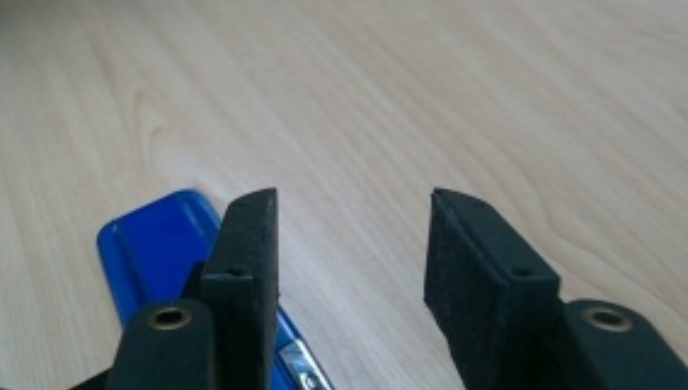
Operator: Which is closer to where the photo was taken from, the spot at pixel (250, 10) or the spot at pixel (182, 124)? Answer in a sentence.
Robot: The spot at pixel (182, 124) is the nearer one.
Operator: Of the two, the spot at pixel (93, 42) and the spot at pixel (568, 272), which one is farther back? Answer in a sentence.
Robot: The spot at pixel (93, 42), it's more distant.
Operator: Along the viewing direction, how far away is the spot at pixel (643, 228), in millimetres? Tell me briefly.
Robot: Roughly 232 mm.
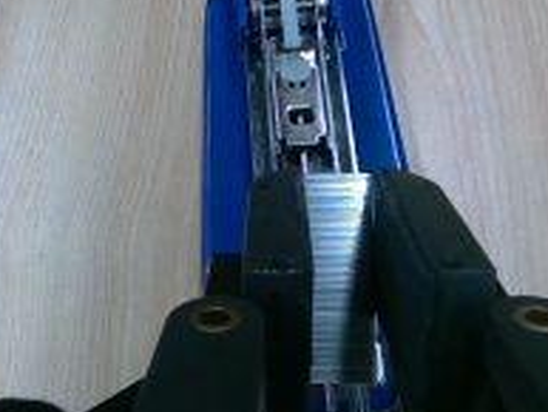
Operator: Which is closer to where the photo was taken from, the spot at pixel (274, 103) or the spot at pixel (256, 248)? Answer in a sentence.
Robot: The spot at pixel (256, 248) is the nearer one.
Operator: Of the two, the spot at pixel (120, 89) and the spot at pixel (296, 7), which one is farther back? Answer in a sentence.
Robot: The spot at pixel (120, 89), it's more distant.
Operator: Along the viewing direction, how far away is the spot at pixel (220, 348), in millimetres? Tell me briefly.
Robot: Roughly 66 mm.
